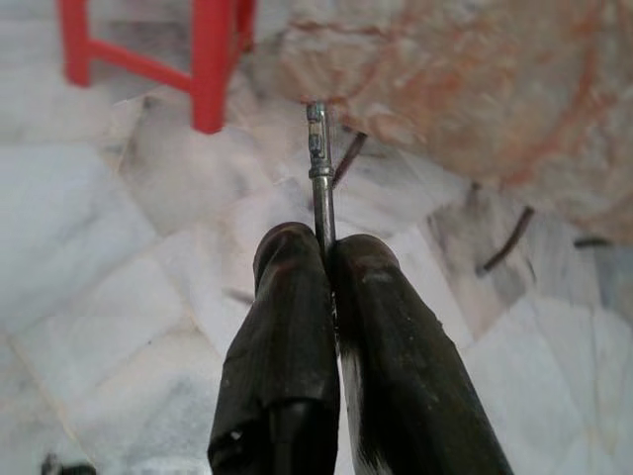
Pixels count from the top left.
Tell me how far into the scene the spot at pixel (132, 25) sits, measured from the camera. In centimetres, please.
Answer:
96.1cm
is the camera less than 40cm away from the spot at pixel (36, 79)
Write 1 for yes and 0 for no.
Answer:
0
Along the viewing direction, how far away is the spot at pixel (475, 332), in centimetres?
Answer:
94.1cm
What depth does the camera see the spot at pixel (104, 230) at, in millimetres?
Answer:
773mm
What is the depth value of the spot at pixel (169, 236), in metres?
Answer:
0.805m
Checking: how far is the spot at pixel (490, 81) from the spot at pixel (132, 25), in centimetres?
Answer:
84.0cm
